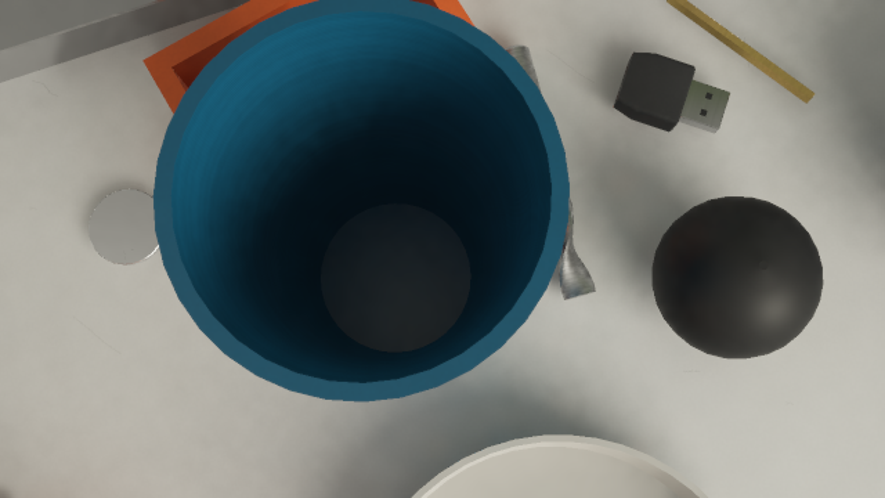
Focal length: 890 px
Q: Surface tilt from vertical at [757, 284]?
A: 79 degrees
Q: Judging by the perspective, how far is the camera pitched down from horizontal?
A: 80 degrees
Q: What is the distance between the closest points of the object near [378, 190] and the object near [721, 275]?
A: 4 centimeters
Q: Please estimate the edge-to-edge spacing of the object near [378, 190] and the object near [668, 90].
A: 6 centimeters
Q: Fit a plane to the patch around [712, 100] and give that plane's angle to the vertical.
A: 90 degrees
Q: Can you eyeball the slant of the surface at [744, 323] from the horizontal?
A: 40 degrees
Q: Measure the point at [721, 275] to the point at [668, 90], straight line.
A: 7 centimeters
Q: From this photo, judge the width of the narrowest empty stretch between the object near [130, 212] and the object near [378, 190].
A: 4 centimeters
